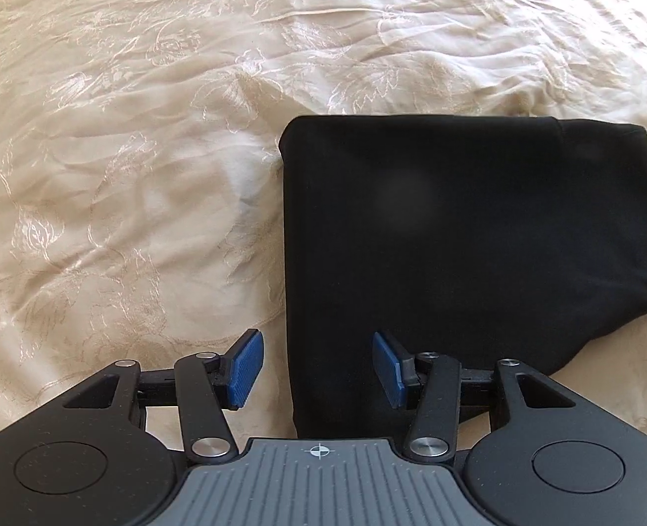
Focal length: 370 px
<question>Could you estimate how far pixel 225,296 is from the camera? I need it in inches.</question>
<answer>7.8 in</answer>
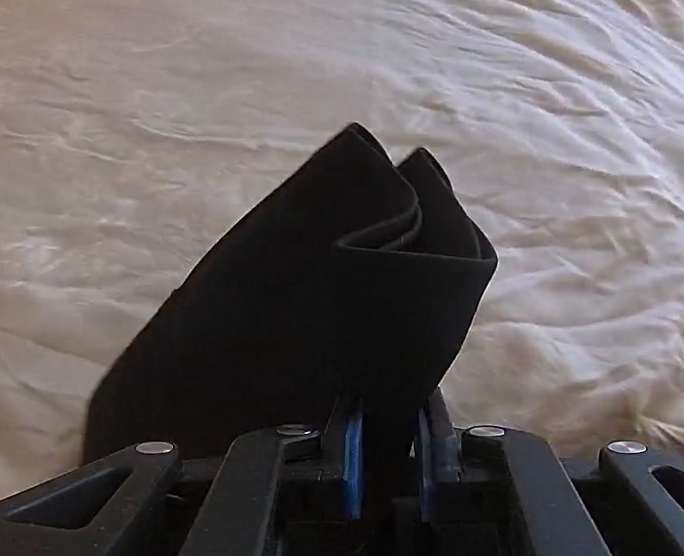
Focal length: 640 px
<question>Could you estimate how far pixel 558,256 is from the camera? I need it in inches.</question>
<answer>17.4 in</answer>
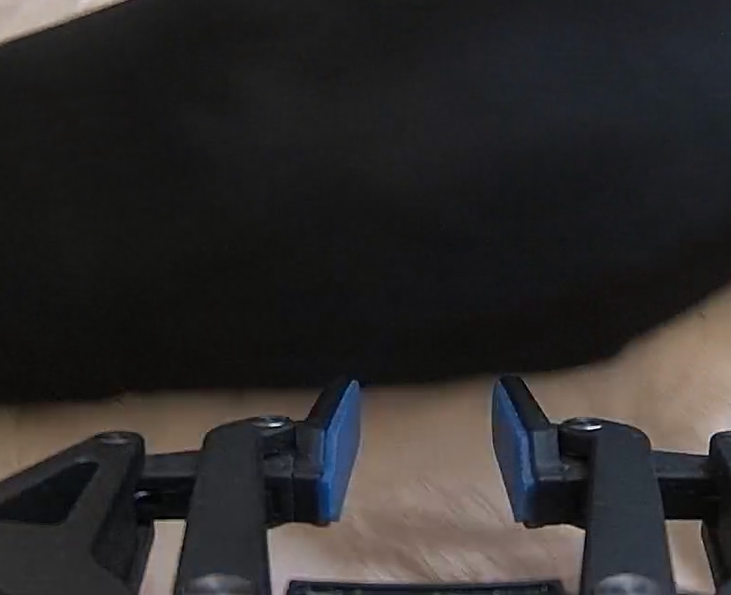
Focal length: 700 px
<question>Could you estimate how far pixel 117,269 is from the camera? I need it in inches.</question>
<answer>8.3 in</answer>
